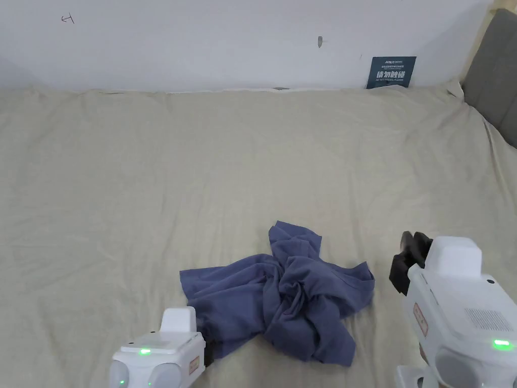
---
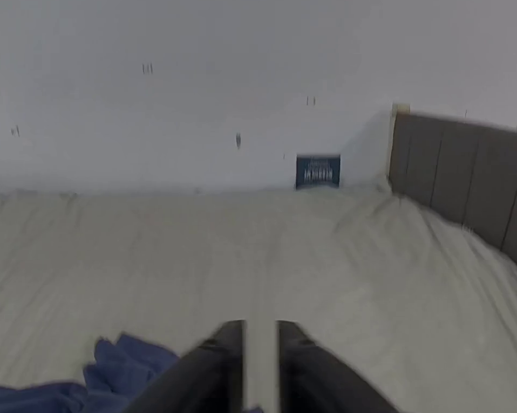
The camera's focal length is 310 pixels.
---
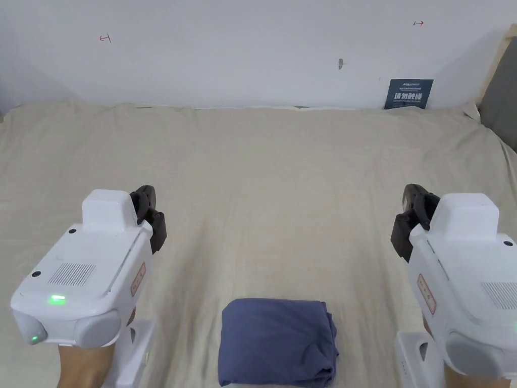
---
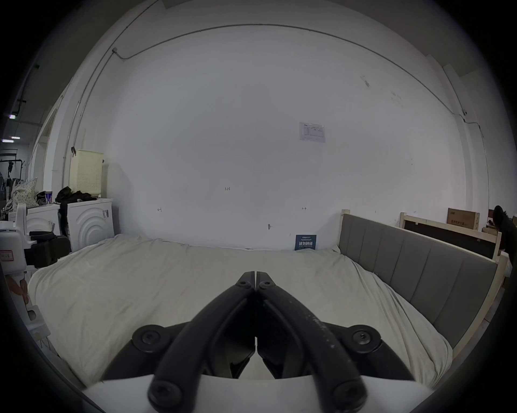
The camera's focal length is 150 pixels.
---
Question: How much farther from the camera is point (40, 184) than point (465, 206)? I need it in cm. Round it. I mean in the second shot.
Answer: 47 cm.

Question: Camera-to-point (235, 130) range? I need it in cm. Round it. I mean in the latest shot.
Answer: 113 cm.

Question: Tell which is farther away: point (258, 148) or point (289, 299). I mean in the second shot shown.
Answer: Point (258, 148).

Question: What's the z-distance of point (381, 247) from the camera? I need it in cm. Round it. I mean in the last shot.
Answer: 60 cm.

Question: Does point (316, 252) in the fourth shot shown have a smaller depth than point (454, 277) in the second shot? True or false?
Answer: False.

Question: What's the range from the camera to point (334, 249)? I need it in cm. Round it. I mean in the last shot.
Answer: 108 cm.

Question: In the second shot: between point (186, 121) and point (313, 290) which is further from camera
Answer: Point (186, 121).

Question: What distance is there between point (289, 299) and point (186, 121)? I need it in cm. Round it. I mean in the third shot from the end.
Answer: 81 cm.

